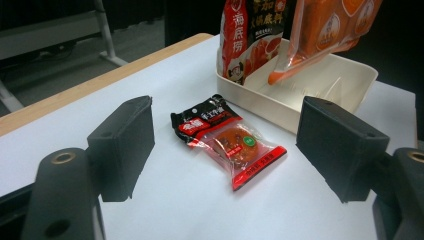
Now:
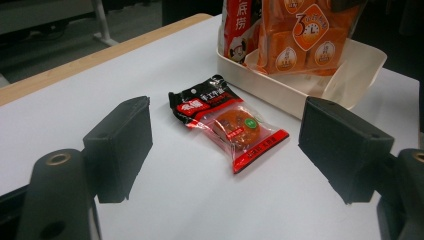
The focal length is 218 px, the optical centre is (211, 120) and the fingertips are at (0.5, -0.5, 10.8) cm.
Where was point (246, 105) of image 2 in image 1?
[245, 123]
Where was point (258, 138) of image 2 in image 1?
[256, 155]
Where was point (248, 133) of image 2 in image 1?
[247, 151]
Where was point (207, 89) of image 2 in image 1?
[207, 108]
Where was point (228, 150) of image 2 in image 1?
[228, 168]
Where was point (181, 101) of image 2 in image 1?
[182, 121]
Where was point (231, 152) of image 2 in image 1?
[230, 169]
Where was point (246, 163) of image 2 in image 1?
[245, 180]
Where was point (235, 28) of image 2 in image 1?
[232, 51]
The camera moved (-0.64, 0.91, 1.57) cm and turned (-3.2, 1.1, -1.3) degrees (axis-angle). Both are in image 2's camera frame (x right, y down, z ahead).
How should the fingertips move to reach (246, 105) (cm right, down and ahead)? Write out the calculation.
Match in image 1: (245, 123)
Lens distortion: small
Corrected for the turn = (245, 123) rotated by (3.2, -1.1, 1.3) degrees = (241, 112)
Disparity in y = 112 - 105 = 7 px, too small to triangulate
Estimated depth: about 34.1 cm
Right of the camera = (x - centre x) * depth / focal length = (246 - 211) * 34.1 / 218 = 5.5 cm
Down from the camera = (y - centre y) * depth / focal length = (105 - 120) * 34.1 / 218 = -2.3 cm
Offset = (right, down, depth) - fingertips = (5.5, -2.3, 34.1) - (0.5, -0.5, 10.8) = (5.0, -1.8, 23.3) cm
Would the fingertips close on that exact spot? no
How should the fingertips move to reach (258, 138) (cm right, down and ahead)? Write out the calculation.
Match in image 1: (256, 155)
Lens distortion: small
Corrected for the turn = (256, 155) rotated by (3.2, -1.1, 1.3) degrees = (251, 143)
Disparity in x = 251 - 258 = -7 px, too small to triangulate
Estimated depth: about 28.7 cm
Right of the camera = (x - centre x) * depth / focal length = (258 - 211) * 28.7 / 218 = 6.2 cm
Down from the camera = (y - centre y) * depth / focal length = (138 - 120) * 28.7 / 218 = 2.4 cm
Offset = (right, down, depth) - fingertips = (6.2, 2.4, 28.7) - (0.5, -0.5, 10.8) = (5.7, 2.9, 17.9) cm
Would the fingertips close on that exact spot? no
